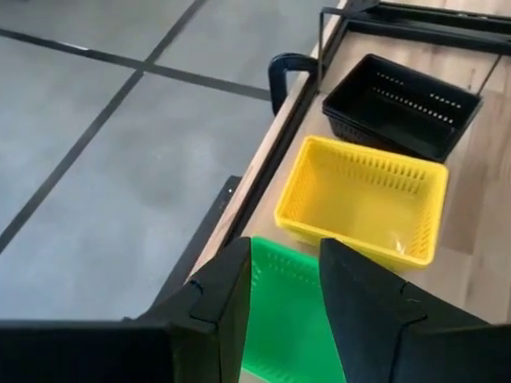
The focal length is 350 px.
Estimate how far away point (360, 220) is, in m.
0.41
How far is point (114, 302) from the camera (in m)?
1.34
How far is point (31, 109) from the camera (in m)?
2.00
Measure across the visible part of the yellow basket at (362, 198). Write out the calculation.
Real size ~ 15.4 cm
Opposite edges: (286, 186), (438, 222)
Apparent size = sqrt((438 - 286)**2 + (222 - 186)**2) = 156 px
